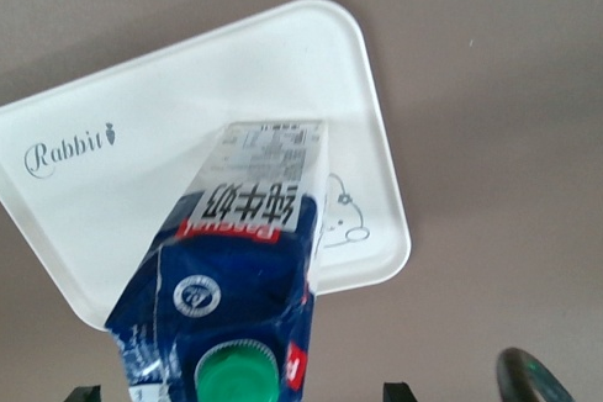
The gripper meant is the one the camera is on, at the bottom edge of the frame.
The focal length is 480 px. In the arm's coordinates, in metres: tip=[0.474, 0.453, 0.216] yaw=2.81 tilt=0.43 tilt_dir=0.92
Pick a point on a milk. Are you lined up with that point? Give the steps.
Milk: at (234, 290)
Where the gripper would land: (248, 368)
Error right in the picture ≈ -0.008 m
Error up in the picture ≈ 0.018 m
Picture right, in the arm's axes = (cos(yaw), sin(yaw)) = (cos(2.81), sin(2.81)) = (-0.946, 0.326)
Picture up, in the arm's axes = (-sin(yaw), cos(yaw)) = (-0.326, -0.946)
Move = error right × picture right + error up × picture up = -0.008 × (-0.946, 0.326) + 0.018 × (-0.326, -0.946) = (0.002, -0.020) m
Target = tip + move = (0.474, 0.453) + (0.002, -0.020) = (0.476, 0.433) m
Length of the move = √(0.002² + (-0.020)²) = 0.02010 m
Lined up (within 0.02 m)? 0.02010 ≥ 0.02, so no
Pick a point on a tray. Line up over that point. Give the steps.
Tray: at (173, 105)
Where the gripper would land: (248, 368)
Error right in the picture ≈ -0.087 m
Error up in the picture ≈ 0.037 m
Picture right, in the arm's axes = (cos(yaw), sin(yaw)) = (cos(2.81), sin(2.81)) = (-0.946, 0.326)
Picture up, in the arm's axes = (-sin(yaw), cos(yaw)) = (-0.326, -0.946)
Move = error right × picture right + error up × picture up = -0.087 × (-0.946, 0.326) + 0.037 × (-0.326, -0.946) = (0.070, -0.063) m
Target = tip + move = (0.474, 0.453) + (0.070, -0.063) = (0.544, 0.390) m
Length of the move = √(0.070² + (-0.063)²) = 0.094 m
Lined up to begin with (within 0.02 m)? 0.094 ≥ 0.02, so no
